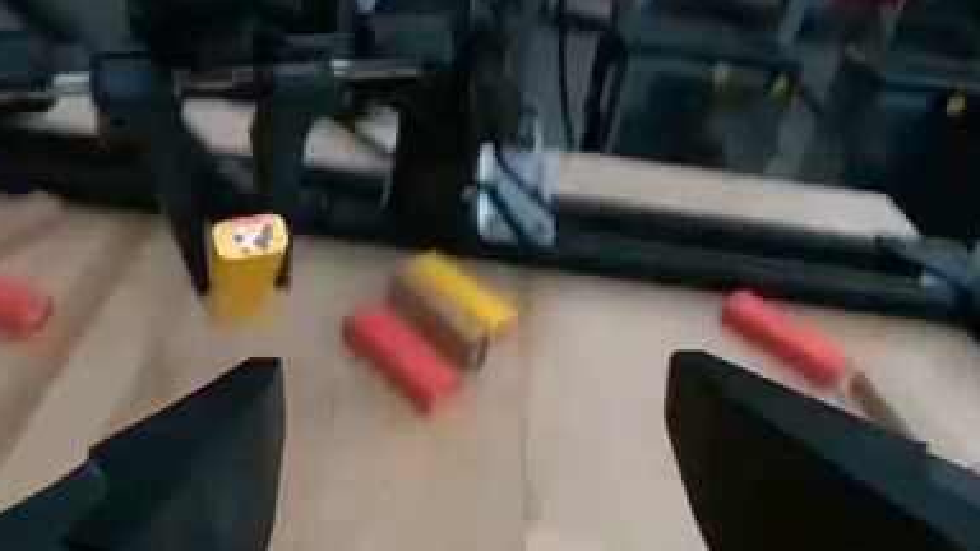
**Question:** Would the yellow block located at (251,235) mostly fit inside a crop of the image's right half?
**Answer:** No

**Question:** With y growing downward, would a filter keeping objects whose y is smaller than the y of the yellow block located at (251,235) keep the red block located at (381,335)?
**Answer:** No

